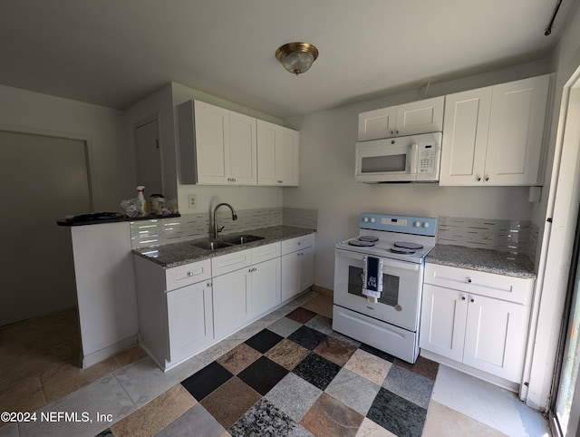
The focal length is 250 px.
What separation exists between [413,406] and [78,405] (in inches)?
84.8

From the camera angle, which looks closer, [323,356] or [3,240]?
[323,356]

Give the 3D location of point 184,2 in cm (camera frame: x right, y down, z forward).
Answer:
(-55, -113, 128)

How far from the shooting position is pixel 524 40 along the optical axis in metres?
1.60

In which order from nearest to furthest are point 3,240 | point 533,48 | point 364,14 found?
1. point 364,14
2. point 533,48
3. point 3,240

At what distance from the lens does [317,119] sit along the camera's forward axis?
3.07 meters

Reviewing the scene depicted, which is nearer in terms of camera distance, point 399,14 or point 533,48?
point 399,14

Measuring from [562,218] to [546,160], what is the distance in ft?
1.50

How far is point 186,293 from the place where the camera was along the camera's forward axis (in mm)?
1869

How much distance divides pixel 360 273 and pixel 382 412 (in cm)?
97

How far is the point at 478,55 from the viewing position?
70.5 inches

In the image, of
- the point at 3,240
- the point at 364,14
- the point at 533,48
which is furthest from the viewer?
the point at 3,240

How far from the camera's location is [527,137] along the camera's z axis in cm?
171

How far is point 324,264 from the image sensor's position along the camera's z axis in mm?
3186

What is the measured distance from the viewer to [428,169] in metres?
2.04

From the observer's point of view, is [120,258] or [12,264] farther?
[12,264]

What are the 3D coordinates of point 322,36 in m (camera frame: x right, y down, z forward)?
(0.20, -1.15, 1.56)

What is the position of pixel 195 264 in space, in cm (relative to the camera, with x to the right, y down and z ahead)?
(-74, 36, 191)

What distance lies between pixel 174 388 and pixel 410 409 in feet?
5.19

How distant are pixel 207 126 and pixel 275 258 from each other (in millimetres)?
1459

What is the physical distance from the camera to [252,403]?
5.22 ft

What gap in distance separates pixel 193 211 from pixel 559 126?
2.80m

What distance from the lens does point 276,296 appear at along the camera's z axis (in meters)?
2.72
